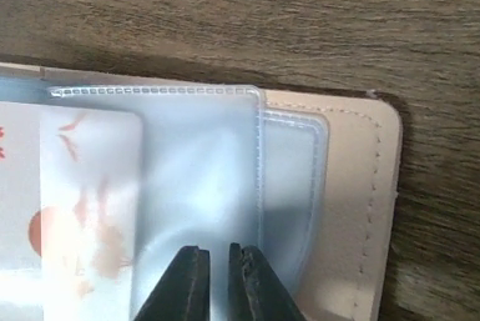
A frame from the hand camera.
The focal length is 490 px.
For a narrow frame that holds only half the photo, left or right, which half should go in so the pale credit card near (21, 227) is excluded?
right
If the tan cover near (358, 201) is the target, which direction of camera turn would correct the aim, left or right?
right
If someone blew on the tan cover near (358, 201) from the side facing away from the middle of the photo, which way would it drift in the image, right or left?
left
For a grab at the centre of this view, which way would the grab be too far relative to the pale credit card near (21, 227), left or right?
right
